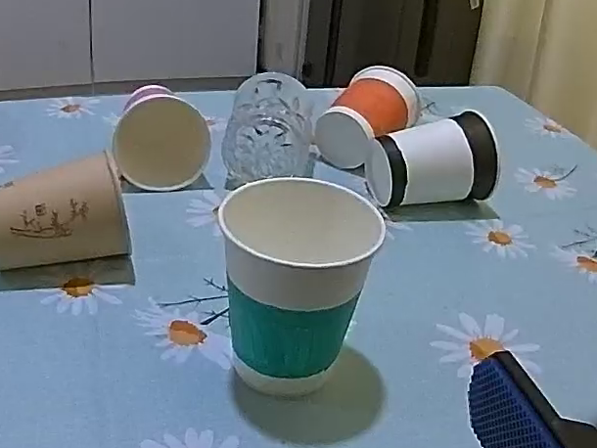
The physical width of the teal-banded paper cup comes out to 6.1 cm.
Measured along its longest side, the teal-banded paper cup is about 10.5 cm.
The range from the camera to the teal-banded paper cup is 30.0 cm.
